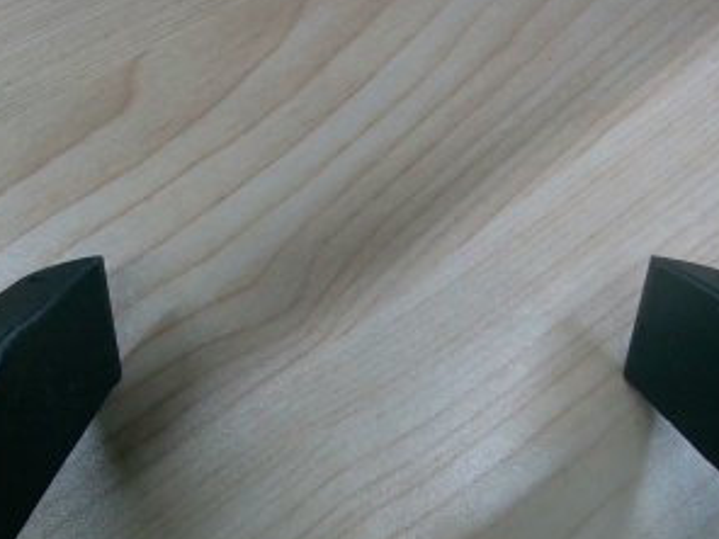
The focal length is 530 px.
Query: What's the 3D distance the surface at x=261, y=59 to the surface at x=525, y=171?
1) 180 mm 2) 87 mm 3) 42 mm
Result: 2) 87 mm
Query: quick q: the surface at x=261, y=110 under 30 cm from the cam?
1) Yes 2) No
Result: 1) Yes
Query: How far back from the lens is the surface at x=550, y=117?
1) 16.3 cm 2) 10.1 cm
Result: 1) 16.3 cm
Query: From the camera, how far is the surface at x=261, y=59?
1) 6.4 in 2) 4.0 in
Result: 1) 6.4 in
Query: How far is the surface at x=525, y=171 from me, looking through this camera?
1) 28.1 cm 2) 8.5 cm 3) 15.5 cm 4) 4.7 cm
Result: 3) 15.5 cm
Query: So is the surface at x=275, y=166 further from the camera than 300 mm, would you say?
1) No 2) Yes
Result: 1) No
